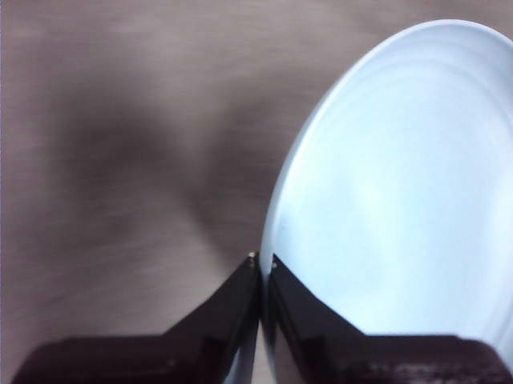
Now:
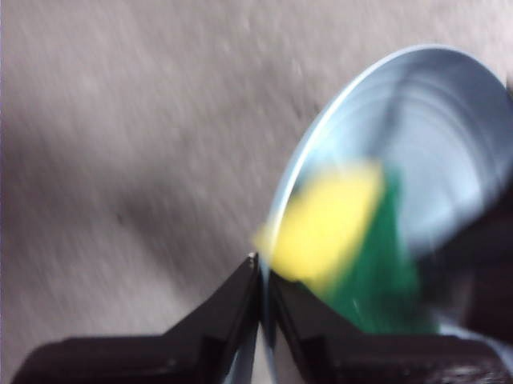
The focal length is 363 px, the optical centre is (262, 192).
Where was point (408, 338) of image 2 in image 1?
on the gripper
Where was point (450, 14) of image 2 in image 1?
out of view
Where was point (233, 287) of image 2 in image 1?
on the gripper
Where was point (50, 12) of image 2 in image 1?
out of view
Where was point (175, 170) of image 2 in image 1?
hidden
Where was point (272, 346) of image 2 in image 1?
on the gripper
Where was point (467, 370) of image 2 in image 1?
on the gripper
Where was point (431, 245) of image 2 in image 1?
out of view
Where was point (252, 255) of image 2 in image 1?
on the gripper
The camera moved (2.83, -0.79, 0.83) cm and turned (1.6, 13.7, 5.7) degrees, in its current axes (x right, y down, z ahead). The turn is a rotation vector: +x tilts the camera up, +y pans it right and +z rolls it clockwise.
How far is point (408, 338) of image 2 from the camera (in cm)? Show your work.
Match in image 1: it moves with the camera, so can't triangulate
Depth ~ 5.7 cm
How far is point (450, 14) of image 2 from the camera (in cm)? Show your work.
Match in image 1: out of view, so can't triangulate
Depth ~ 55.0 cm
